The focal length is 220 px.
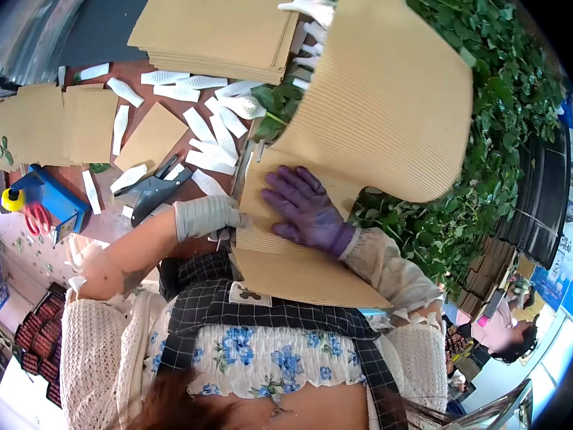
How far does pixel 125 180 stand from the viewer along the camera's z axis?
30.8 centimetres

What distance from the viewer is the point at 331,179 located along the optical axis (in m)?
0.380

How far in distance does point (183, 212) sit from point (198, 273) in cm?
10.9

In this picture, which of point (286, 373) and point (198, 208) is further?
point (198, 208)

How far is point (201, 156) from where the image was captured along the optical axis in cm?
33.7

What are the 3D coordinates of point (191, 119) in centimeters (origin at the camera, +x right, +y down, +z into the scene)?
(-15.5, -16.3, 32.0)

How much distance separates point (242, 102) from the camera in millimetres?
304

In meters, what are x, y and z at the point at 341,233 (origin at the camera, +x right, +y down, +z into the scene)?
(0.092, 0.030, 0.358)

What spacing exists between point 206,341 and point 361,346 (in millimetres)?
159

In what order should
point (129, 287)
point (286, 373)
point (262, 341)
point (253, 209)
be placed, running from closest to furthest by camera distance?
point (286, 373) → point (262, 341) → point (129, 287) → point (253, 209)

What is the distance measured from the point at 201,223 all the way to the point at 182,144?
0.161 metres

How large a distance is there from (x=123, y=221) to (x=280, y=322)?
0.358 metres

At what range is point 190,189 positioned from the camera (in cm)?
37.0

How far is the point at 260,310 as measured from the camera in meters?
0.194

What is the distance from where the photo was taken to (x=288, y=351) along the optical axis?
172 millimetres

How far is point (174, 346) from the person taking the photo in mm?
148

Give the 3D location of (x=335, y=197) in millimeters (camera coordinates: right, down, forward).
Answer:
(92, -32, 402)

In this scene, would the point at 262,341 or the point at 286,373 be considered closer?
the point at 286,373

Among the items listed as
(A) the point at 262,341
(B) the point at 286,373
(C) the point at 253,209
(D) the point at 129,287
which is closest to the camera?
(B) the point at 286,373

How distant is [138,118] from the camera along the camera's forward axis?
30.0 centimetres

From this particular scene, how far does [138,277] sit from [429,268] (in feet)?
1.896

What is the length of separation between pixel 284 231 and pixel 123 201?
306 millimetres
